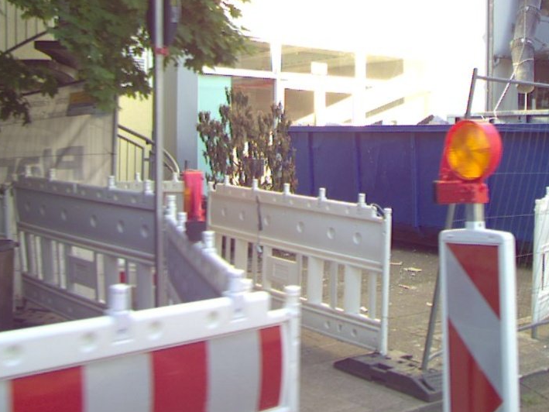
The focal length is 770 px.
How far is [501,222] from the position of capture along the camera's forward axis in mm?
9693

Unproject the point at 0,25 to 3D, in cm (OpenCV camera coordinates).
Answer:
(-374, -236, 1025)

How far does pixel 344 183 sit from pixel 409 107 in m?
6.46

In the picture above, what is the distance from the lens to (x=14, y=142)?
646 centimetres

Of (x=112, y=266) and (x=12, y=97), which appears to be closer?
(x=12, y=97)

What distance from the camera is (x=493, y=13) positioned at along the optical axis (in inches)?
667

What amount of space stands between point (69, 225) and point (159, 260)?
3.55 metres

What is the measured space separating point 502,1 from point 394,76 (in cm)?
293

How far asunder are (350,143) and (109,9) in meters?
7.39

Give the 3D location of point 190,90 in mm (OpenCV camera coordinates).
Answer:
(-1380, -1823, 12409)

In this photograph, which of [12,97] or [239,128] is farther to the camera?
[239,128]

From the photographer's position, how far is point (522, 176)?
937cm

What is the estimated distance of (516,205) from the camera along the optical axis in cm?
950

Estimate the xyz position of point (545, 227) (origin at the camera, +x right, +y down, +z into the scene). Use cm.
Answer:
(217, 15, 626)

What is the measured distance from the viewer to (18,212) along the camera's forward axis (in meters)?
6.06

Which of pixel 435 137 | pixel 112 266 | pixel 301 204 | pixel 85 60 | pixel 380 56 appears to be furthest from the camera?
pixel 380 56

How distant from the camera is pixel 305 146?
13.1 metres

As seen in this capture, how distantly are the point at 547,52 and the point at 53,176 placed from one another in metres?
14.7

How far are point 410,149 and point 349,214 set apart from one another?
5.98 feet

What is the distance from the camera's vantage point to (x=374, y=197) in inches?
460

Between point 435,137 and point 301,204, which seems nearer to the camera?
point 301,204

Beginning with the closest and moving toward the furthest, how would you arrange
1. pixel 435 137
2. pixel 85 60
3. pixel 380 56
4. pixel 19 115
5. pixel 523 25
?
pixel 85 60
pixel 19 115
pixel 435 137
pixel 523 25
pixel 380 56

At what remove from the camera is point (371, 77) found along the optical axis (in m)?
16.2
